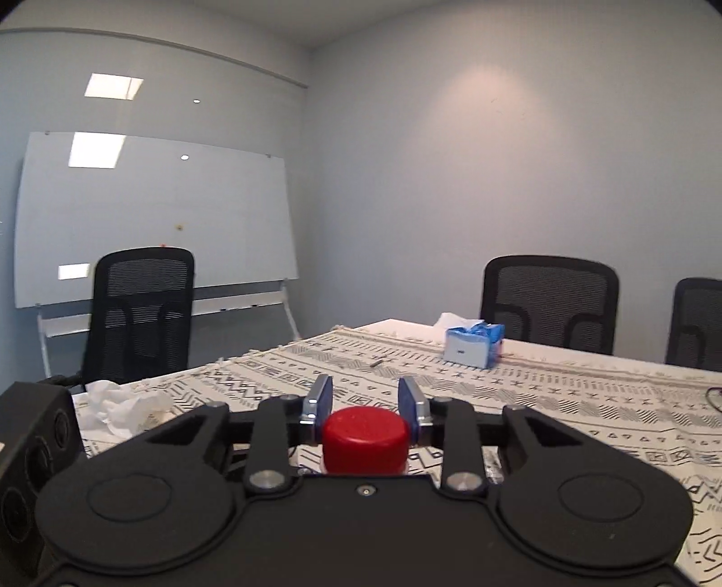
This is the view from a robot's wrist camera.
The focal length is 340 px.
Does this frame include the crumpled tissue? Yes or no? yes
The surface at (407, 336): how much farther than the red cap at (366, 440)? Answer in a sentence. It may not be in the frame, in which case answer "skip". It's 80 centimetres deeper.
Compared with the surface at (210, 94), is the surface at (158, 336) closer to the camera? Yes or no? yes
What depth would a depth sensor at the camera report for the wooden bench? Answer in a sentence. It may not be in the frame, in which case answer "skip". skip
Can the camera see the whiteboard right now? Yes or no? yes
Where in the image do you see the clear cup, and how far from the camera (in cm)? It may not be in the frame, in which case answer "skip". skip
